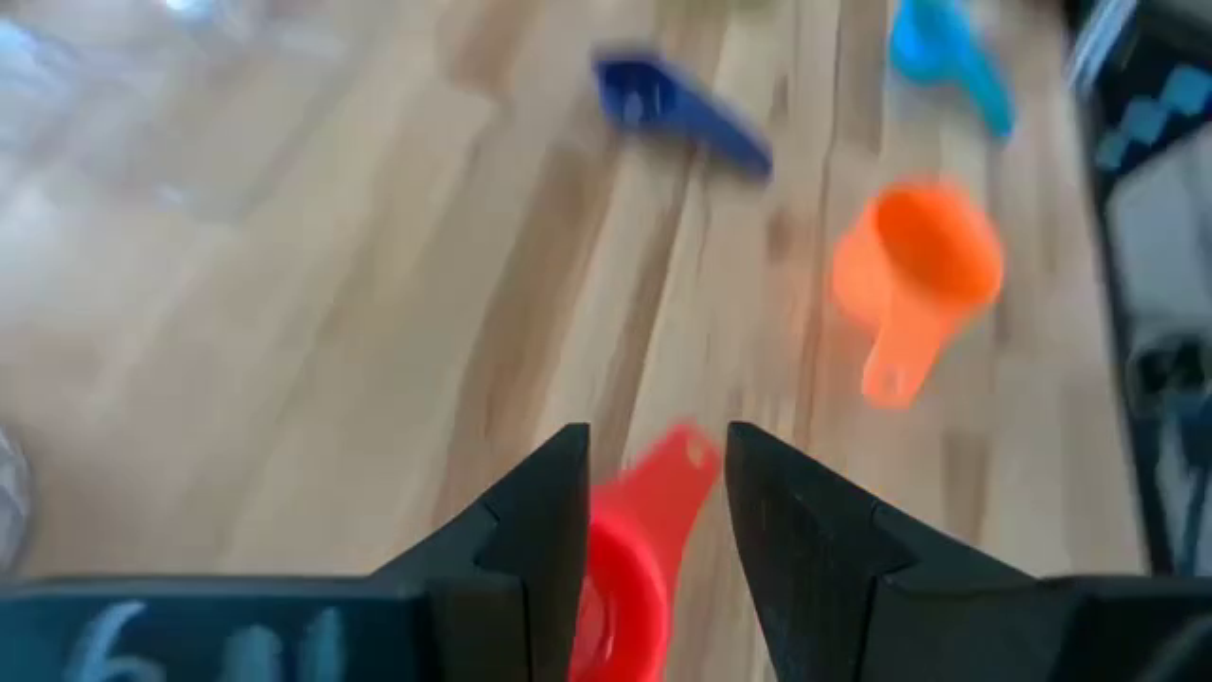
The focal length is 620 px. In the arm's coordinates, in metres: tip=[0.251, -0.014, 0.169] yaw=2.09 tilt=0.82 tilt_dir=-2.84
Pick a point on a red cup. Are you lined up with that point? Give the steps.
Red cup: pixel (625, 552)
Spot straight below the gripper: (541, 567)
Error right in the image ≈ 0.027 m
Error up in the image ≈ 0.002 m
Image right, in the arm's axes = (cos(yaw), sin(yaw)) = (cos(2.09), sin(2.09)) = (-0.496, 0.868)
Image up, in the arm's axes = (-sin(yaw), cos(yaw)) = (-0.868, -0.496)
Move = error right · image right + error up · image up = 0.027 · (-0.496, 0.868) + 0.002 · (-0.868, -0.496) = (-0.015, 0.022) m
Target = tip + move = (0.251, -0.014) + (-0.015, 0.022) = (0.236, 0.008) m
Length of the move = √((-0.015)² + 0.022²) = 0.027 m
Lined up (within 0.02 m)? 0.027 ≥ 0.02, so no
